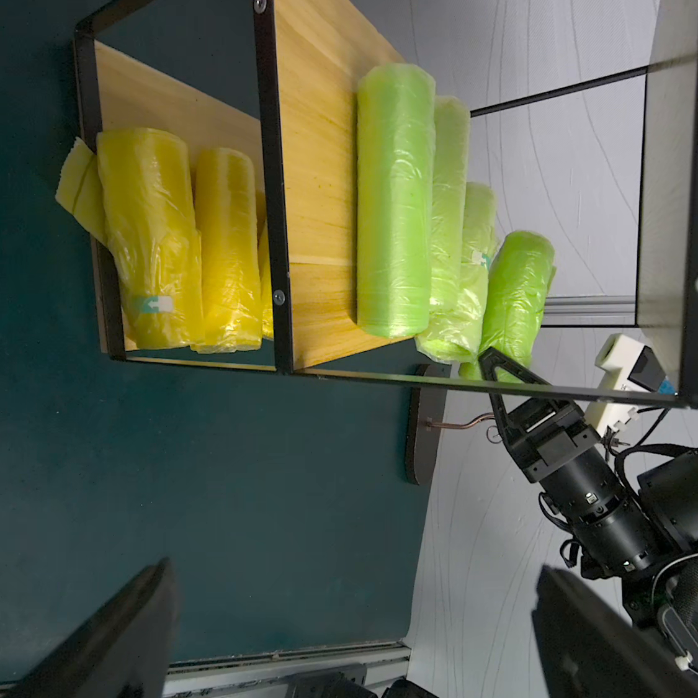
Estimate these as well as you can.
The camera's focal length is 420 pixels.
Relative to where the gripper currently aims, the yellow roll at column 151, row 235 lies 5.0 in left and 1.3 in up.
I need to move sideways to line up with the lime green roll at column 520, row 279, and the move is 5.6 in right.
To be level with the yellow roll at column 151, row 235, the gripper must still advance 7.8 in.
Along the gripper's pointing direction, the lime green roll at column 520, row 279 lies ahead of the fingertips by 11.5 in.
